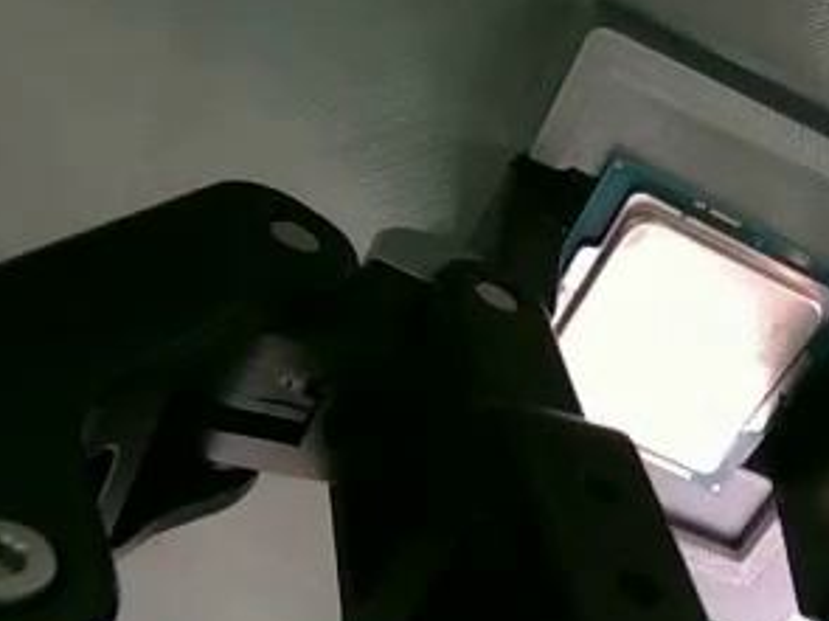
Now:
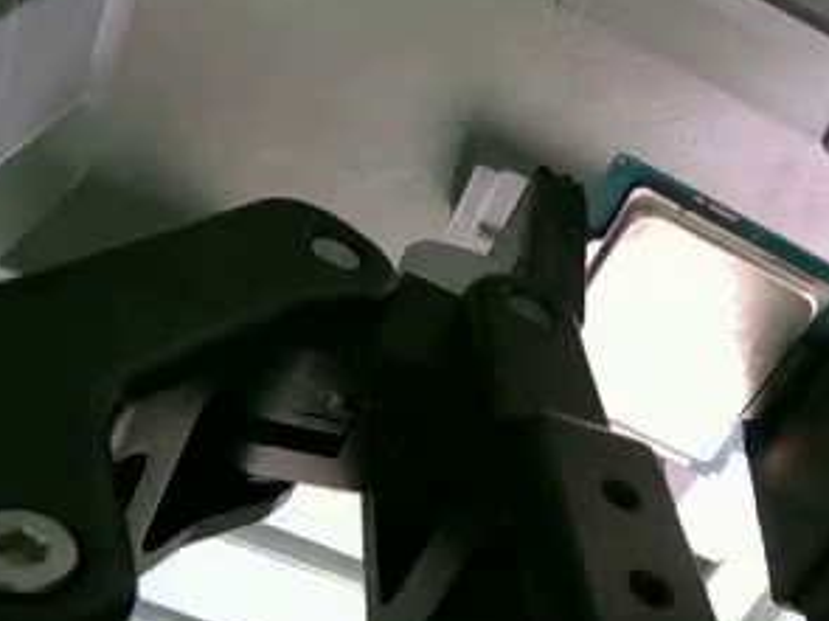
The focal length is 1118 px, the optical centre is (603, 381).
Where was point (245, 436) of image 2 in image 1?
on the gripper
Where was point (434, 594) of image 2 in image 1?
on the gripper
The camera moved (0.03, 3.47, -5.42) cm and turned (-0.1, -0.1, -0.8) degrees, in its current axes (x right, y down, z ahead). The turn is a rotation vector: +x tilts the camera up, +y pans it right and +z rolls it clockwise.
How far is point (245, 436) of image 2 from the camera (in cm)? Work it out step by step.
Match in image 1: it moves with the camera, so can't triangulate
Estimated depth ≈ 10.6 cm
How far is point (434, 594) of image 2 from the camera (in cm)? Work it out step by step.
Match in image 1: it moves with the camera, so can't triangulate
Estimated depth ≈ 9.7 cm
